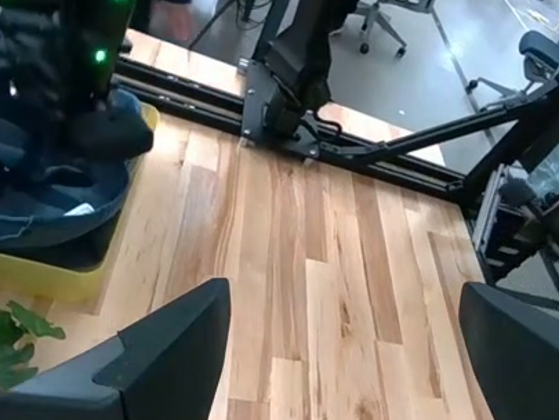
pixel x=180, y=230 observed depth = 22 in
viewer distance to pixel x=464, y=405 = 21 in
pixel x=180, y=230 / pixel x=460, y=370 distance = 16 in
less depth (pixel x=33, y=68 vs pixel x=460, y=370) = pixel x=33, y=68
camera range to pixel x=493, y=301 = 4 in
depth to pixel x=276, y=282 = 22 in
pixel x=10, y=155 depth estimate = 17 in
